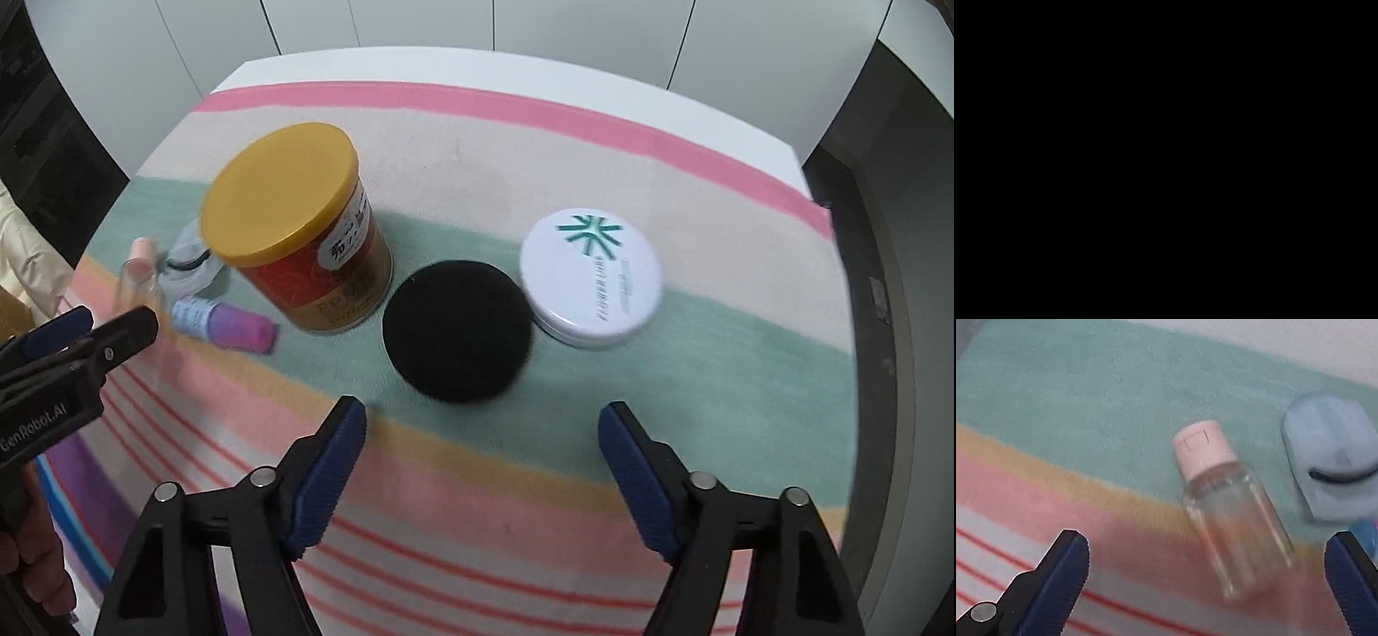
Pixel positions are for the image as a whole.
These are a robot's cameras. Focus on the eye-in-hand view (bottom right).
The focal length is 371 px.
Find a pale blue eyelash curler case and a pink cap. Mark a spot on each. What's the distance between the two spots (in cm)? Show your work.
Pale blue eyelash curler case: pixel (1333, 463), depth ≈ 13.3 cm
Pink cap: pixel (1204, 450), depth ≈ 12.9 cm
Gap in the image plane ≈ 4.9 cm
Depth gap = 13.3 - 12.9 = 0.4 cm
Straight-line distance = √(gap in the image plane² + depth gap²) = √(4.9² + 0.4²) = 4.9 cm
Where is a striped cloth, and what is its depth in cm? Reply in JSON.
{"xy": [1113, 394], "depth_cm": 16.1}
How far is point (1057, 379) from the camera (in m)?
0.164
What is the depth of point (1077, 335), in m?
0.177
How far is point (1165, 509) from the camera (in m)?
0.138
